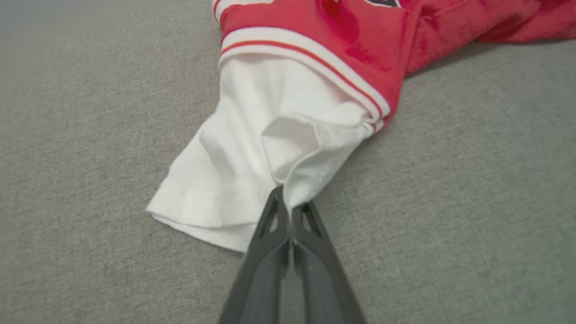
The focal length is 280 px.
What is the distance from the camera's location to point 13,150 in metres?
0.17

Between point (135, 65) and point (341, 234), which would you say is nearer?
point (341, 234)

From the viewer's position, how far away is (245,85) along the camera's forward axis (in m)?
0.13

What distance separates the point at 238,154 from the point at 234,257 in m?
0.04

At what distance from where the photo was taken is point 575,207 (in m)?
0.12

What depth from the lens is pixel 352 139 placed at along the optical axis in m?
0.11

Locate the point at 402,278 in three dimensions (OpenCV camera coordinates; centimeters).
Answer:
(4.5, 4.6, 11.0)

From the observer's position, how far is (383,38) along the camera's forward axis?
0.14 m

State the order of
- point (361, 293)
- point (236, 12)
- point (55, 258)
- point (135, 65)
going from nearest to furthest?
point (361, 293), point (55, 258), point (236, 12), point (135, 65)

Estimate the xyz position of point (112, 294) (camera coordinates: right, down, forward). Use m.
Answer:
(-0.074, 0.056, 0.119)

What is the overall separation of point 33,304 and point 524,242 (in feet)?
0.69

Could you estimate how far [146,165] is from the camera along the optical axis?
0.15 metres

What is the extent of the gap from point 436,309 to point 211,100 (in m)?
0.15

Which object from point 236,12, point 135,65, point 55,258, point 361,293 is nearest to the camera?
point 361,293

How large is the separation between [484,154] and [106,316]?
18.2cm

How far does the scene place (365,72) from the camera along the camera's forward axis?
126mm

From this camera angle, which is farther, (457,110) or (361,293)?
(457,110)

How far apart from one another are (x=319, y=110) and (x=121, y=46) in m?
0.19

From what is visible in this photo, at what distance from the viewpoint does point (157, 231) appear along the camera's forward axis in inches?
5.12

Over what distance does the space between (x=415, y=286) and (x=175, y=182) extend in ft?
0.37

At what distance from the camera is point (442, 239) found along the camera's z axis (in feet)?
0.38

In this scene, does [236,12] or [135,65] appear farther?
[135,65]

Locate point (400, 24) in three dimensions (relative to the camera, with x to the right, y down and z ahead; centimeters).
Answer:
(5.7, -7.0, 13.9)
